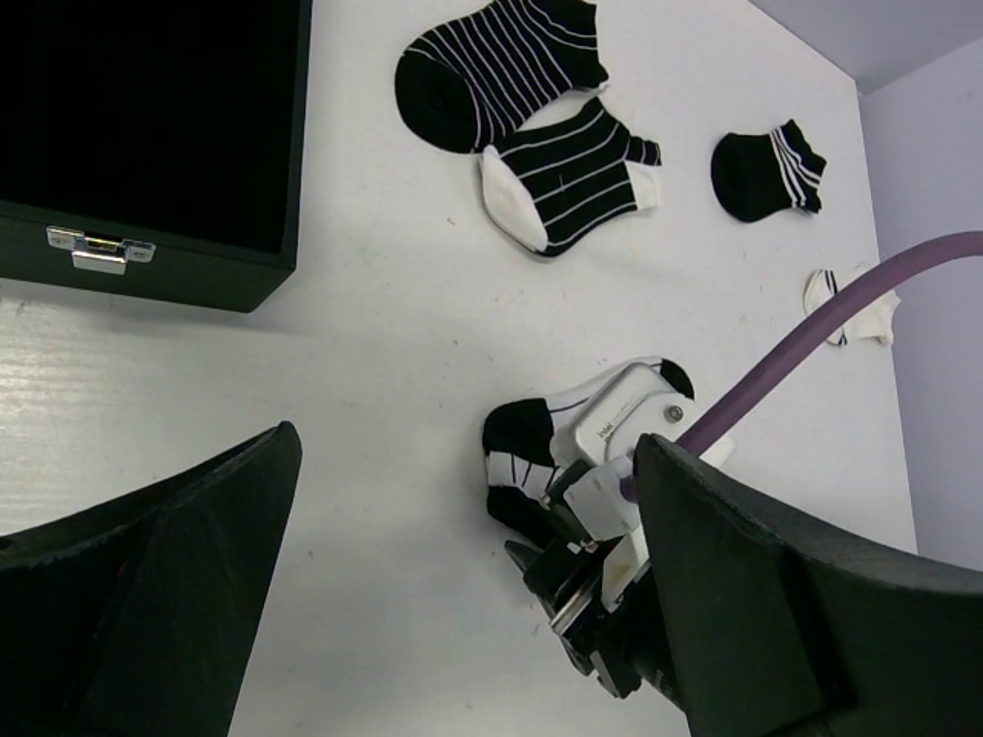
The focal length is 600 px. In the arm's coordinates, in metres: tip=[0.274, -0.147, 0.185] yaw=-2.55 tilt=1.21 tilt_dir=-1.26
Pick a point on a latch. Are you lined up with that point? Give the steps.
Latch: at (94, 252)
Going straight down, the gripper lands at: (266, 475)
Offset right in the image ≈ -0.084 m
Offset up in the image ≈ 0.069 m
Image right, in the arm's axes = (cos(yaw), sin(yaw)) = (cos(-2.55), sin(-2.55)) = (-0.830, -0.558)
Image up, in the arm's axes = (-sin(yaw), cos(yaw)) = (0.558, -0.830)
Move = offset right * image right + offset up * image up = -0.084 * (-0.830, -0.558) + 0.069 * (0.558, -0.830) = (0.108, -0.010) m
New position = tip + move = (0.274, -0.147) + (0.108, -0.010) = (0.382, -0.157) m
Length of the move = sqrt(0.108^2 + (-0.010)^2) = 0.108 m
Lined up (within 0.02 m)? 0.108 >= 0.02, so no
